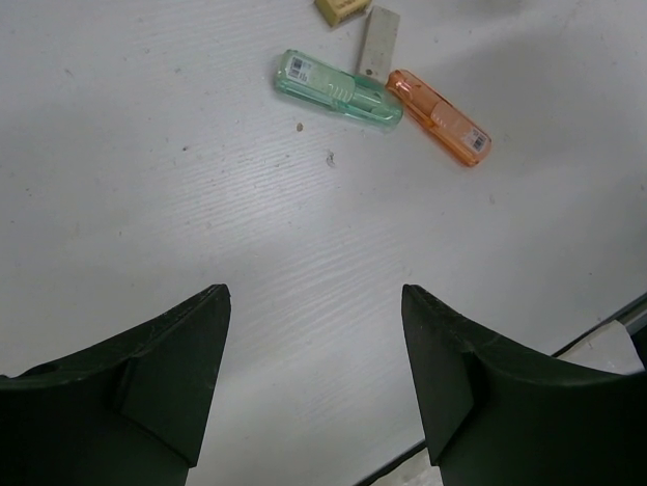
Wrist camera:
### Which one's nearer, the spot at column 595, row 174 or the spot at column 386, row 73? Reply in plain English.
The spot at column 386, row 73 is closer.

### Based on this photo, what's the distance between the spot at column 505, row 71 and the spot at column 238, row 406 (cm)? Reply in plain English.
It's about 30.1 centimetres.

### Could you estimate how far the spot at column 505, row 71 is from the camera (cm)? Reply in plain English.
It's roughly 30.9 centimetres from the lens.

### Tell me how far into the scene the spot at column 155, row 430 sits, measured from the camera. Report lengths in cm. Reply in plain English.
Roughly 8.8 centimetres.

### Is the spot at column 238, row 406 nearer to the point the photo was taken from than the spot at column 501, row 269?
yes

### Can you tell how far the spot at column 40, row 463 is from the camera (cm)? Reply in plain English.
Its depth is about 5.8 centimetres.

